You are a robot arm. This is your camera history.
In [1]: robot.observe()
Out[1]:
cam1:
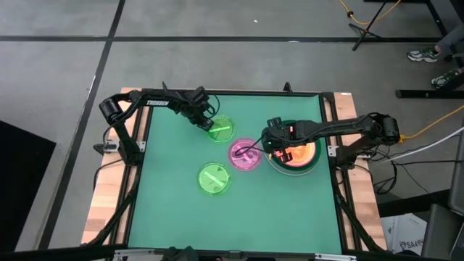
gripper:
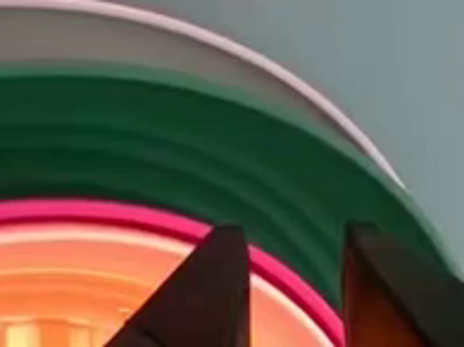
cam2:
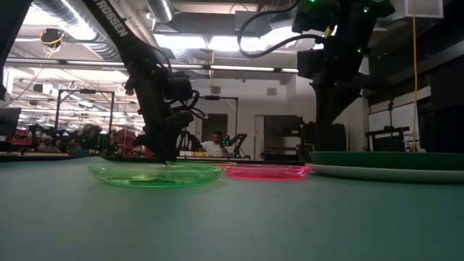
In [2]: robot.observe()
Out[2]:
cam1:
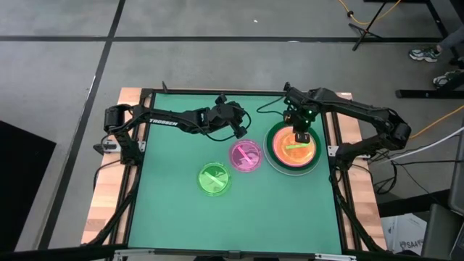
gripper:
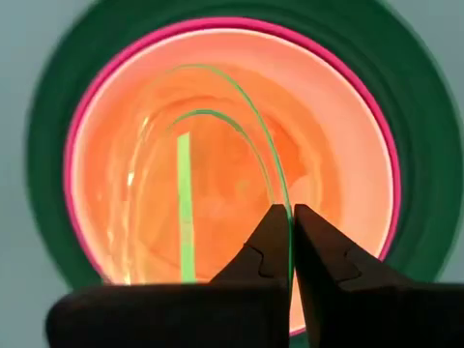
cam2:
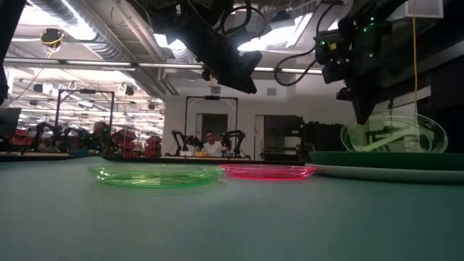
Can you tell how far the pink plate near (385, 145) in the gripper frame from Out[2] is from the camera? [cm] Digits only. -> 17.5
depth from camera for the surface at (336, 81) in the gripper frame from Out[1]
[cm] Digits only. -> 21.3
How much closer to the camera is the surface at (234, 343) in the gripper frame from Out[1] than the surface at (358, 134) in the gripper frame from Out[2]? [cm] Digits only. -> 10.4
